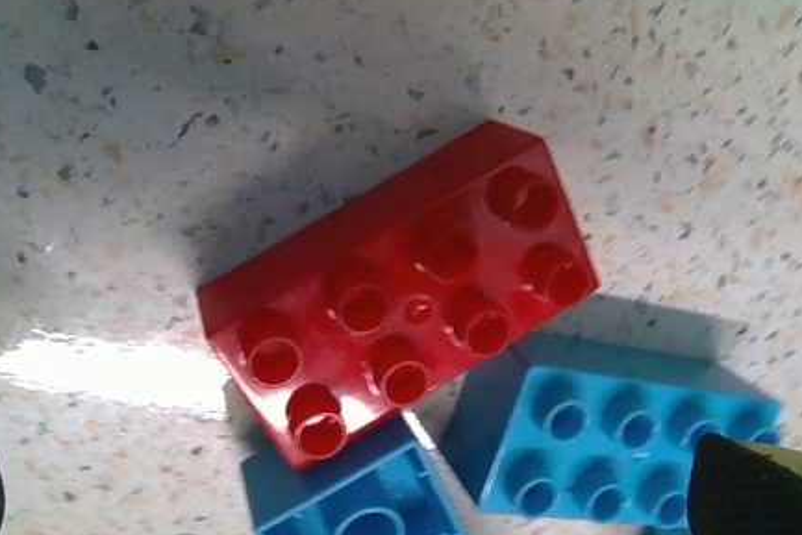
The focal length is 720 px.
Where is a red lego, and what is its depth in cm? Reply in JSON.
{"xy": [456, 258], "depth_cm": 11.8}
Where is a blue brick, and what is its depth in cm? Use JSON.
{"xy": [362, 532], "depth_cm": 13.0}
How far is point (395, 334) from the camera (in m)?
0.121
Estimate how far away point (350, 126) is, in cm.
12.8
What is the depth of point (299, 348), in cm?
11.2
